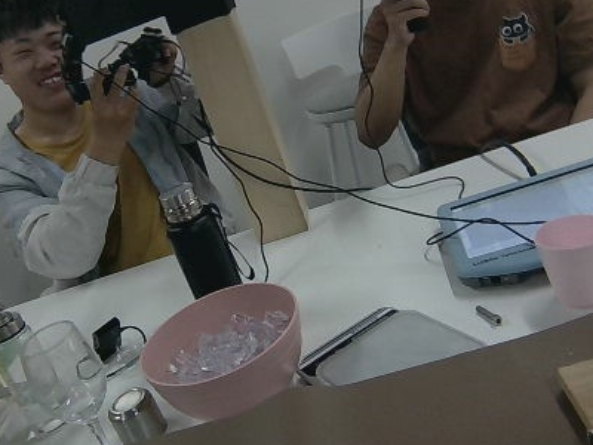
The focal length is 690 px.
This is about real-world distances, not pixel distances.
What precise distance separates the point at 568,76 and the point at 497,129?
191 mm

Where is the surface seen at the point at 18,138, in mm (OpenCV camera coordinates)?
(-632, -191, 1526)

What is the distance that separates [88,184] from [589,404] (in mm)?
954

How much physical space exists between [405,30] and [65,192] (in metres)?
0.701

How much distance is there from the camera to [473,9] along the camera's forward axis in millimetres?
1487

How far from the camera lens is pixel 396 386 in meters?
0.595

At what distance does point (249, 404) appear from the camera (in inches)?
29.02

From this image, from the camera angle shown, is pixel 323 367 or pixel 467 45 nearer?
pixel 323 367

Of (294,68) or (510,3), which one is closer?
(510,3)

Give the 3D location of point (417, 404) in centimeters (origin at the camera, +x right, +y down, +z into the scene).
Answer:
(9.7, 14.7, 56.8)

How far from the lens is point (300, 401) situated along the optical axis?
0.615 metres

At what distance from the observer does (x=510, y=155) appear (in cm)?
122.3

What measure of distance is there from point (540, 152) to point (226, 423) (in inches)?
30.87

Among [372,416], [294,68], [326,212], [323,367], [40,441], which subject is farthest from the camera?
[294,68]

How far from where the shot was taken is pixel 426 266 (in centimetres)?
97.5

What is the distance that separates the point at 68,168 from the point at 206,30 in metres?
0.598

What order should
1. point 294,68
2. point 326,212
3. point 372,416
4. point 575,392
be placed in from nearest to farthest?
point 575,392 → point 372,416 → point 326,212 → point 294,68

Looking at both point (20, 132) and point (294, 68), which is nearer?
point (20, 132)

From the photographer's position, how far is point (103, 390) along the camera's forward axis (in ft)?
2.329

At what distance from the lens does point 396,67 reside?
137.7 centimetres

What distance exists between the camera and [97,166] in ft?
3.991

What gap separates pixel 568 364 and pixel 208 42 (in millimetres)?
759

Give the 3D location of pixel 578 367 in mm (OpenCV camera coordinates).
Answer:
(205, 106, 521)
